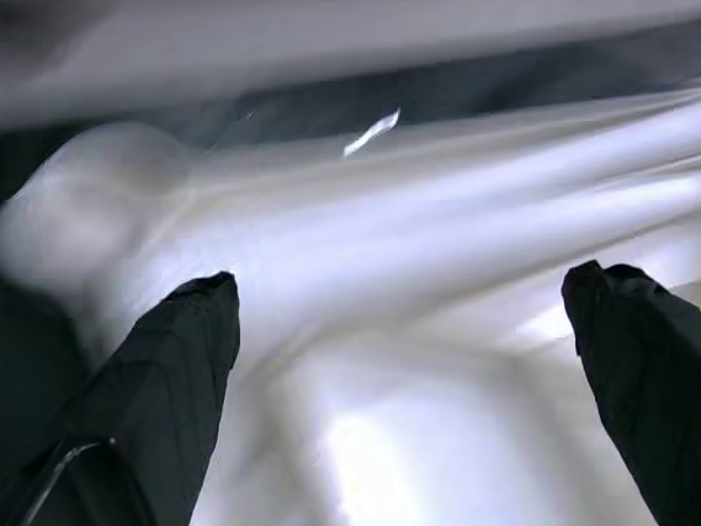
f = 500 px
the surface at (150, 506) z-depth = 6.6 cm
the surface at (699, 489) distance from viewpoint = 6.4 cm
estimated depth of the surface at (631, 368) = 7.9 cm
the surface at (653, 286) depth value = 8.2 cm
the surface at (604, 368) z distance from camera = 8.7 cm
